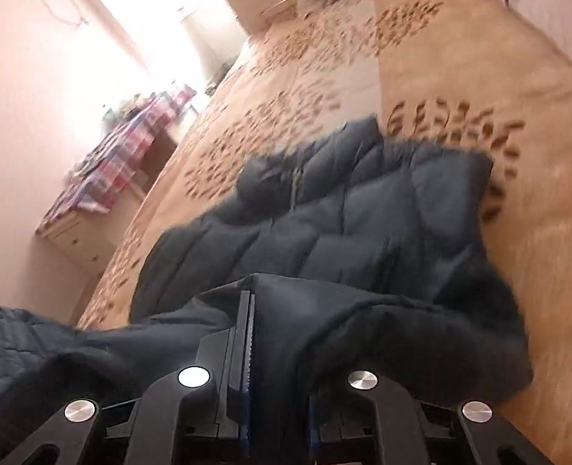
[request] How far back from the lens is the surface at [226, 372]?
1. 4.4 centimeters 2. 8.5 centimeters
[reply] 2
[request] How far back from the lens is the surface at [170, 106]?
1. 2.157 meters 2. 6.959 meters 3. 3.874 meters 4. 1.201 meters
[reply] 1
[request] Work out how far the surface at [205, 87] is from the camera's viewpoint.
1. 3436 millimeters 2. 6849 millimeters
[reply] 1
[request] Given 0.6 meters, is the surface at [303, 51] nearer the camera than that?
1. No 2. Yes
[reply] 1
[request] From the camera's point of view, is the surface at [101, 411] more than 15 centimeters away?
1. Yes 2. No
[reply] 2
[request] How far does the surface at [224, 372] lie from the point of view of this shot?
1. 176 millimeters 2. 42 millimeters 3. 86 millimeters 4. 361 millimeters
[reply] 3
